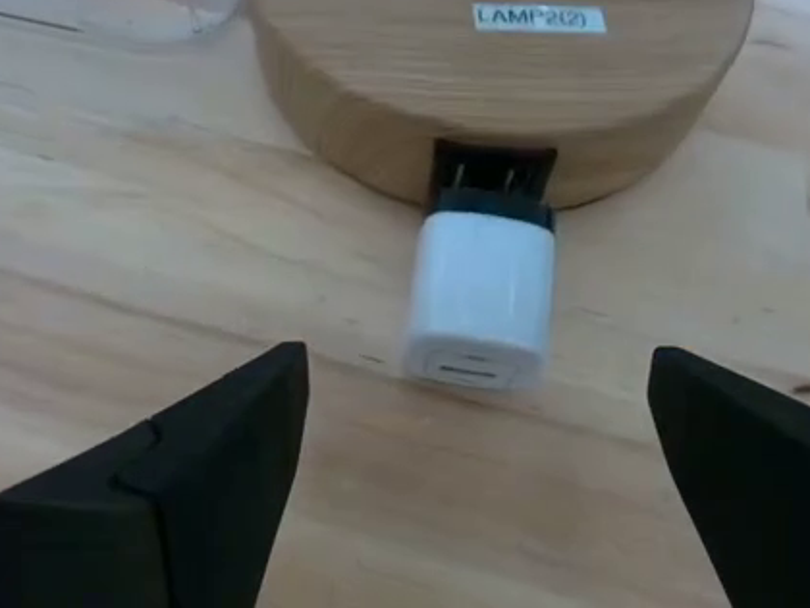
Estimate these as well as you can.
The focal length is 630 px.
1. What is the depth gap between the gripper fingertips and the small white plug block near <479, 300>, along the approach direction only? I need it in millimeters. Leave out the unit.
19
